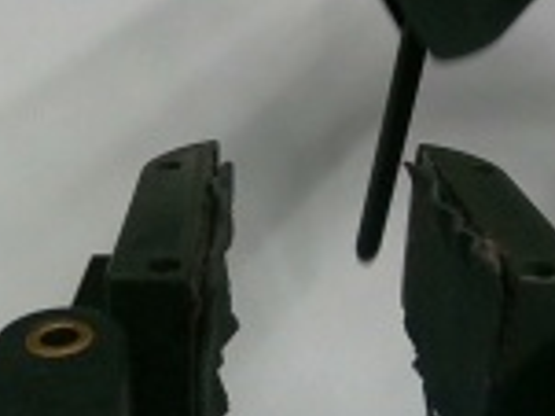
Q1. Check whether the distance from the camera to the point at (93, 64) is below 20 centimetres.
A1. nope

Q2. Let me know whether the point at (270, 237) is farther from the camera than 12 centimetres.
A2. yep

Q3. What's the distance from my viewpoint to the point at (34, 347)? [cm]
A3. 7.1 centimetres

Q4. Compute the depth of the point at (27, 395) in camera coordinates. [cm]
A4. 6.5 centimetres

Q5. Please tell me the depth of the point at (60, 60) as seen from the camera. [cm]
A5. 27.9 centimetres

